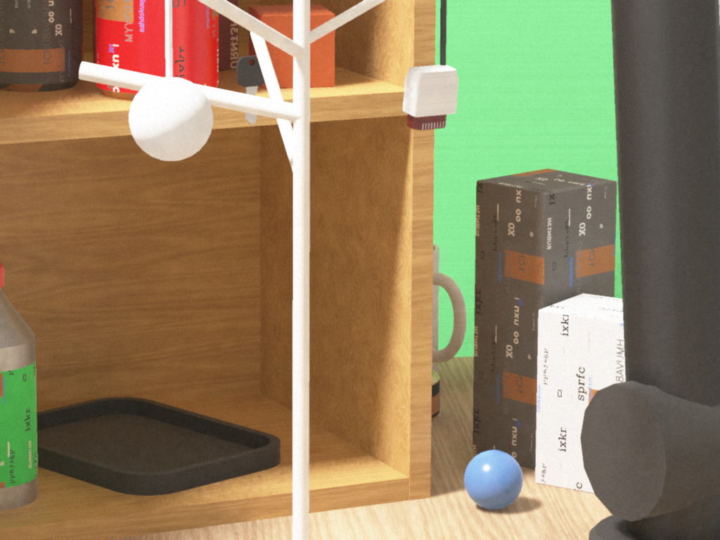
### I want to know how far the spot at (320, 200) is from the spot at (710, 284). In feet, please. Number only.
1.3

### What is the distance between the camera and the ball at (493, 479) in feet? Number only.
6.7

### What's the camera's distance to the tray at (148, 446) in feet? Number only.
7.0

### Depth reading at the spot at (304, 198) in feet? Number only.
5.6

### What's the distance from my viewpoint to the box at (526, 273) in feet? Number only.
7.0

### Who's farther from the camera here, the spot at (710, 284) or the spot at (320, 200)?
spot at (320, 200)

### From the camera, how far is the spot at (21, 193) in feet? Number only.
7.2

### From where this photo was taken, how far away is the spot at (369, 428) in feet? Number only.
7.0

